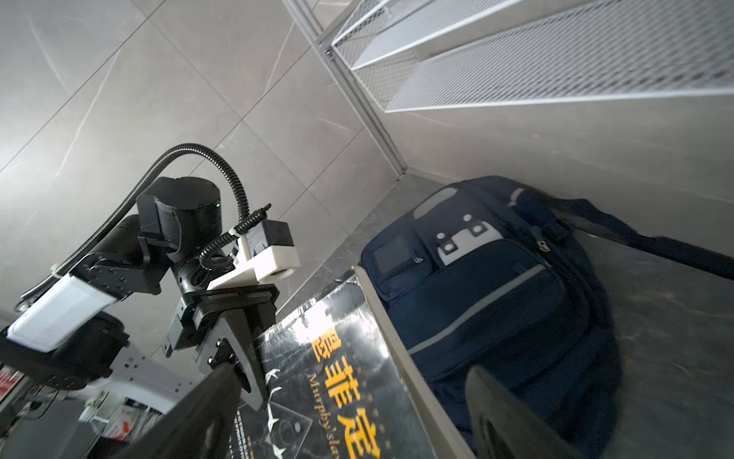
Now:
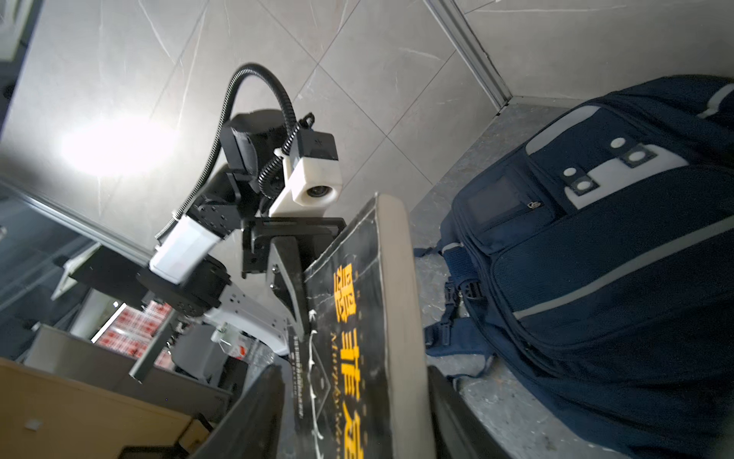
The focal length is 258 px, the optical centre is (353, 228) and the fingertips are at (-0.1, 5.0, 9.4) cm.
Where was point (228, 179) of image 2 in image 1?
[138, 242]
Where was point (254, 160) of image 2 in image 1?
[177, 231]
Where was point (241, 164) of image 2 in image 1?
[157, 230]
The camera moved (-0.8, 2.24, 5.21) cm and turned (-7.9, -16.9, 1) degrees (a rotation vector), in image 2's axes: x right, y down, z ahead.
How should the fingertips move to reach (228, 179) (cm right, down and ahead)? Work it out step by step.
In image 1: (138, 242)
Lens distortion: small, but non-square pixels can throw off triangulation
Estimated depth ≈ 28.9 cm
Right of the camera ≈ -13.9 cm
Down from the camera ≈ -5.1 cm
From the fingertips = (right, down, depth) - fingertips = (-13.9, -5.1, 28.9) - (-0.1, 5.0, 9.4) = (-13.8, -10.1, 19.5) cm
Between the fingers? no
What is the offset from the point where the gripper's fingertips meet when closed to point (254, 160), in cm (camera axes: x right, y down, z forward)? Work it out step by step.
In image 1: (177, 231)
Lens distortion: small, but non-square pixels can throw off triangulation
Estimated depth ≈ 24.9 cm
Right of the camera ≈ -9.5 cm
Down from the camera ≈ -6.2 cm
From the fingertips = (right, down, depth) - fingertips = (-9.5, -6.2, 24.9) - (-0.1, 5.0, 9.4) = (-9.4, -11.2, 15.5) cm
Between the fingers? no
